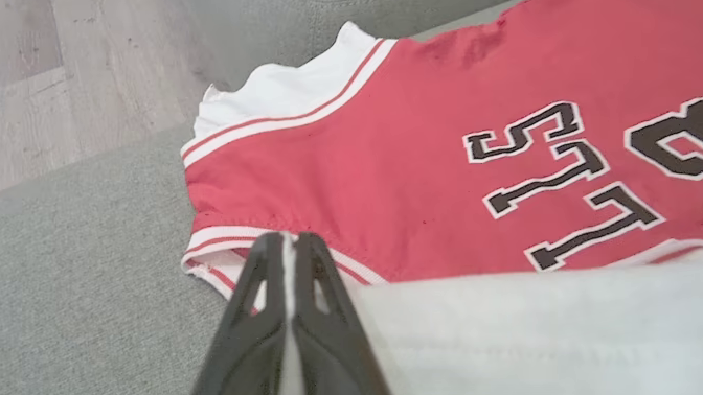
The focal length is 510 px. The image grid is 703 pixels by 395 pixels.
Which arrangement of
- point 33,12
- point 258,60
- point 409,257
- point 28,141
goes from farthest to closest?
point 33,12
point 28,141
point 258,60
point 409,257

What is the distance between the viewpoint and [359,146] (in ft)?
0.901

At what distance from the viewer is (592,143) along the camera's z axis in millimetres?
264

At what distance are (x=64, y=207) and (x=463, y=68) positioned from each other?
0.248 metres

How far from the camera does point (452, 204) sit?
243 mm

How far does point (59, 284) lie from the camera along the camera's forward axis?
0.788 feet

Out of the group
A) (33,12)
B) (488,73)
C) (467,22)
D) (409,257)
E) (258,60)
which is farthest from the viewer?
(33,12)

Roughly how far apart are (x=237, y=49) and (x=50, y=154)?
45.9 centimetres

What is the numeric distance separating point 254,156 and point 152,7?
98.0 centimetres

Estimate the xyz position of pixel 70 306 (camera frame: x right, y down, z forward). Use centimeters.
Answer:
(-13.4, 5.3, 23.0)

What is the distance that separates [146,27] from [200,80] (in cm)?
23.9

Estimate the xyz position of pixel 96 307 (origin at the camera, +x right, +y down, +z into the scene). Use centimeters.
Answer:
(-12.0, 5.3, 22.9)

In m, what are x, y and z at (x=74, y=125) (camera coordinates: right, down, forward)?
(-0.486, -0.127, 0.855)

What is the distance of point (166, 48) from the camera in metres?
0.985

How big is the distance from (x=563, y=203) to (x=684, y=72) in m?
0.124

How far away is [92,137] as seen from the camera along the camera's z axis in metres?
0.836

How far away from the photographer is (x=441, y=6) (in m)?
0.489

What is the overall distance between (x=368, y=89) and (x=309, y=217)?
10.7cm

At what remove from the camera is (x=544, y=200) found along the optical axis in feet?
0.791

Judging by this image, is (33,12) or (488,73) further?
(33,12)

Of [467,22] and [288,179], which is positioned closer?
[288,179]

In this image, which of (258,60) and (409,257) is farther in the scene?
(258,60)

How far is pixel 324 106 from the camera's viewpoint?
0.303m
